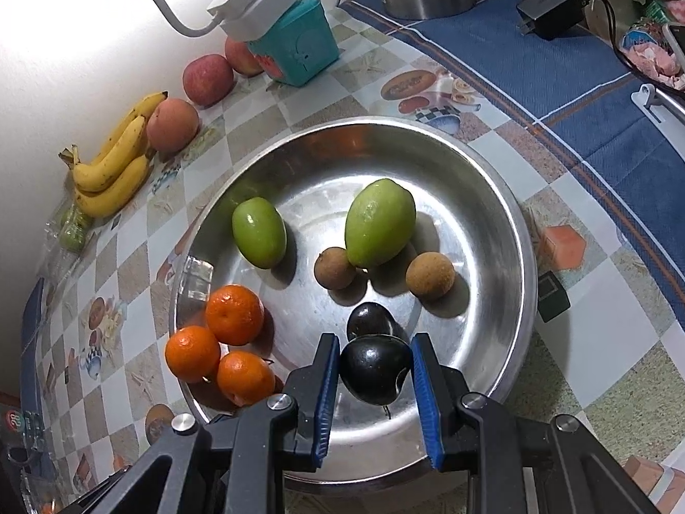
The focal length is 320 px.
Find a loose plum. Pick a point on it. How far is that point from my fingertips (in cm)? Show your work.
Where the fingertips would meet: at (373, 348), depth ≈ 12.9 cm
Loose plum: at (367, 319), depth ≈ 16.1 cm
Forward = object depth − fingertip depth = 16.1 − 12.9 = 3.2 cm
Right of the fingertips ≈ -0.3 cm
Down from the fingertips ≈ -0.7 cm
Straight-line distance = √(forward² + right² + down²) = √(3.2² + (-0.3)² + (-0.7)²) = 3.3 cm
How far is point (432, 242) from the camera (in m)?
0.188
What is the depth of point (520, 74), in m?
0.222
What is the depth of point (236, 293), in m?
0.182
